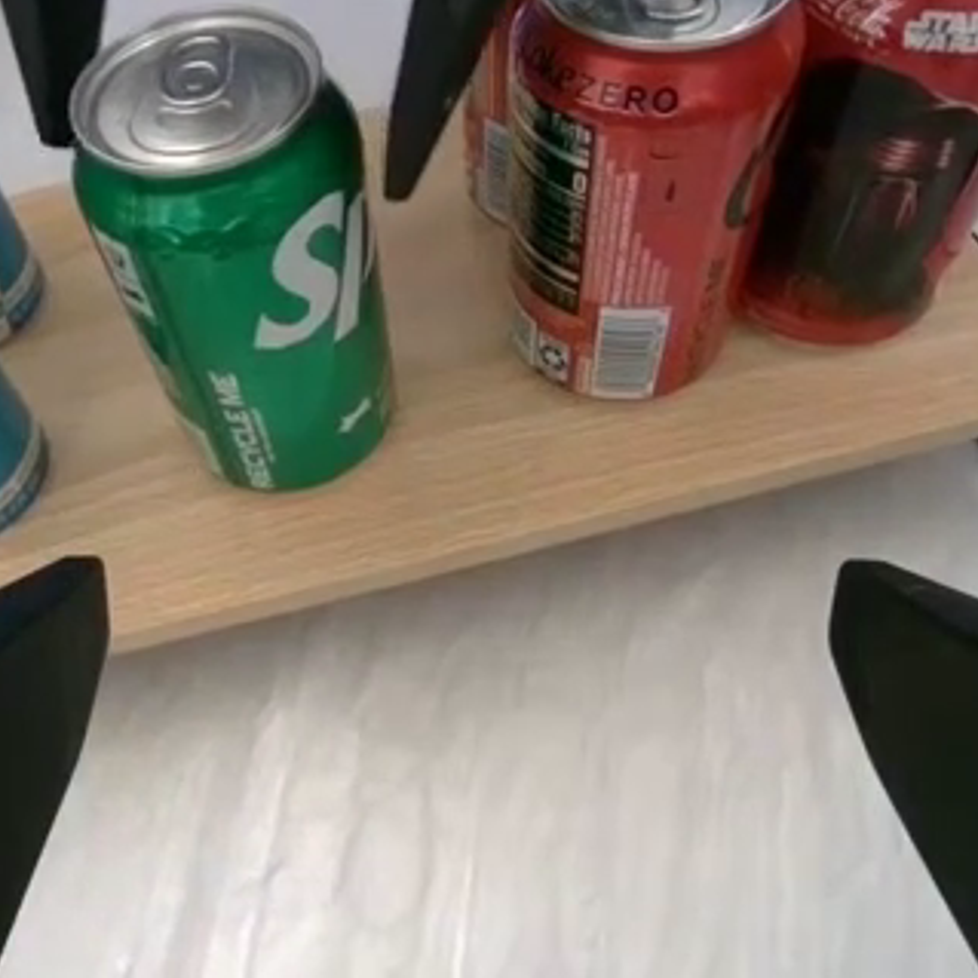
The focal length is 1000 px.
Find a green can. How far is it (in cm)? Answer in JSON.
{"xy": [222, 182], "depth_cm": 19.7}
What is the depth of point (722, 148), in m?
0.211
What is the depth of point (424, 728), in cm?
29.3
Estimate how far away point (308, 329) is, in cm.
23.3
